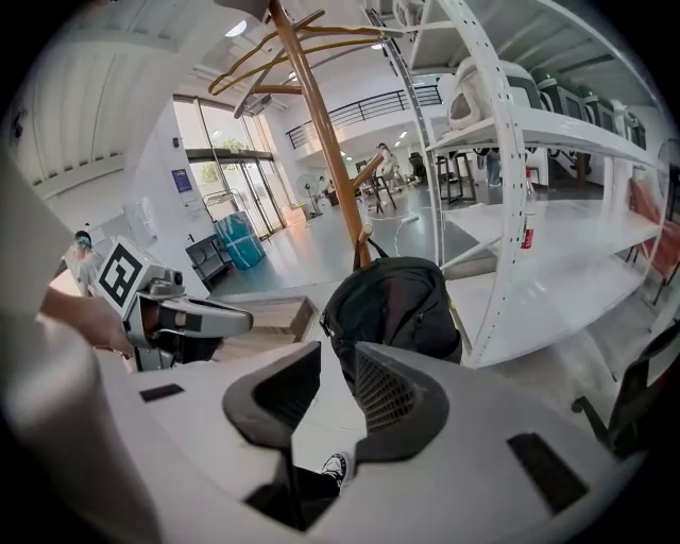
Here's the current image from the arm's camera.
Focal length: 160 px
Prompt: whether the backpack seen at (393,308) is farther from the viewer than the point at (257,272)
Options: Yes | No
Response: No

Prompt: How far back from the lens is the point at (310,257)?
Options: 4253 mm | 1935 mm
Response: 1935 mm

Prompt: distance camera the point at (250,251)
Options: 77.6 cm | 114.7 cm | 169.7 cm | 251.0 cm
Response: 251.0 cm

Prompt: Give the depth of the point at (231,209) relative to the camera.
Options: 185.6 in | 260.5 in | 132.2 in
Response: 132.2 in

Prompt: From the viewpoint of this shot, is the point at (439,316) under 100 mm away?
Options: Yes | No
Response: No

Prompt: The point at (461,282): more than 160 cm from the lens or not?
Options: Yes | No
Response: No

